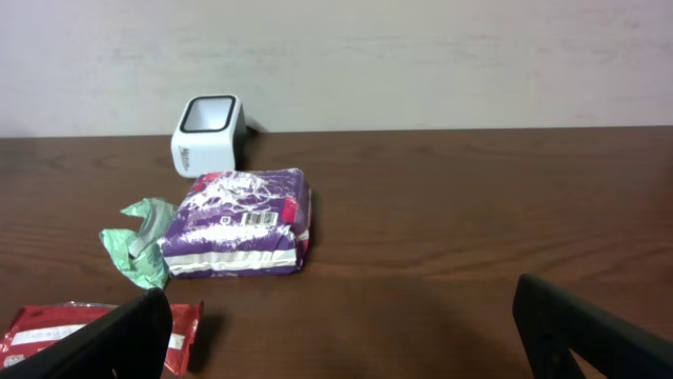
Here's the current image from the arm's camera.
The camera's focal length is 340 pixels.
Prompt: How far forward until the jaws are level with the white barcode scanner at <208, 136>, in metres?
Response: 0.384 m from the fingertips.

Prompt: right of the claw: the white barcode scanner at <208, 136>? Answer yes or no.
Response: no

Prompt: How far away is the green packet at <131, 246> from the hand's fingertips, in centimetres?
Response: It measures 27.8 cm.

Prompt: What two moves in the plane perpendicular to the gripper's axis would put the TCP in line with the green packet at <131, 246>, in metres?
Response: The alignment correction needed for the green packet at <131, 246> in the gripper frame is 0.183 m to the left and 0.104 m down.

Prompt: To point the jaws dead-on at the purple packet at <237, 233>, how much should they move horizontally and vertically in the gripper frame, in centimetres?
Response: The sideways and vertical offset from the gripper's axis to the purple packet at <237, 233> is 8.6 cm to the left and 9.0 cm down.

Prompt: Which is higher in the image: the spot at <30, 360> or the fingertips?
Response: The fingertips are higher in the image.

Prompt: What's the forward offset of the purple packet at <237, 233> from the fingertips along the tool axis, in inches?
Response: Something like 7.3 in.

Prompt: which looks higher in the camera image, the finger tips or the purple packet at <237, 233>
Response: In the camera image, the purple packet at <237, 233> appears higher than the finger tips.

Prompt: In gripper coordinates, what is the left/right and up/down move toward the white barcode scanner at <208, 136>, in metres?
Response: Go 0.175 m to the left and 0.059 m down.

